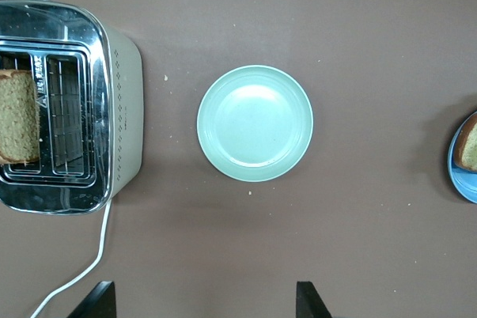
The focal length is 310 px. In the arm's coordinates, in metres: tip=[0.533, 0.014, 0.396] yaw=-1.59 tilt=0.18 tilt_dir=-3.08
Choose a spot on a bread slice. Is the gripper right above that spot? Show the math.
Bread slice: pixel (5, 111)
Spot straight below the gripper: (216, 150)
Error right in the picture ≈ -0.224 m
Error up in the picture ≈ 0.087 m
Picture right, in the arm's axes = (cos(yaw), sin(yaw)) = (cos(-1.59), sin(-1.59)) = (-0.019, -1.000)
Picture up, in the arm's axes = (-sin(yaw), cos(yaw)) = (1.000, -0.019)
Move = error right × picture right + error up × picture up = -0.224 × (-0.019, -1.000) + 0.087 × (1.000, -0.019) = (0.091, 0.222) m
Goal = tip + move = (0.533, 0.014) + (0.091, 0.222) = (0.624, 0.236) m
Length of the move = √(0.091² + 0.222²) = 0.240 m
Lined up (within 0.02 m)? 0.240 ≥ 0.02, so no
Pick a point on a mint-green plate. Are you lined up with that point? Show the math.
Mint-green plate: pixel (254, 116)
Spot straight below the gripper: (216, 150)
Error right in the picture ≈ 0.067 m
Error up in the picture ≈ 0.056 m
Picture right, in the arm's axes = (cos(yaw), sin(yaw)) = (cos(-1.59), sin(-1.59)) = (-0.019, -1.000)
Picture up, in the arm's axes = (-sin(yaw), cos(yaw)) = (1.000, -0.019)
Move = error right × picture right + error up × picture up = 0.067 × (-0.019, -1.000) + 0.056 × (1.000, -0.019) = (0.055, -0.068) m
Goal = tip + move = (0.533, 0.014) + (0.055, -0.068) = (0.588, -0.054) m
Length of the move = √(0.055² + (-0.068)²) = 0.087 m
Lined up (within 0.02 m)? 0.087 ≥ 0.02, so no
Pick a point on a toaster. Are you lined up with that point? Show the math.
Toaster: pixel (84, 65)
Spot straight below the gripper: (216, 150)
Error right in the picture ≈ -0.143 m
Error up in the picture ≈ 0.133 m
Picture right, in the arm's axes = (cos(yaw), sin(yaw)) = (cos(-1.59), sin(-1.59)) = (-0.019, -1.000)
Picture up, in the arm's axes = (-sin(yaw), cos(yaw)) = (1.000, -0.019)
Move = error right × picture right + error up × picture up = -0.143 × (-0.019, -1.000) + 0.133 × (1.000, -0.019) = (0.136, 0.140) m
Goal = tip + move = (0.533, 0.014) + (0.136, 0.140) = (0.669, 0.154) m
Length of the move = √(0.136² + 0.140²) = 0.195 m
Lined up (within 0.02 m)? 0.195 ≥ 0.02, so no
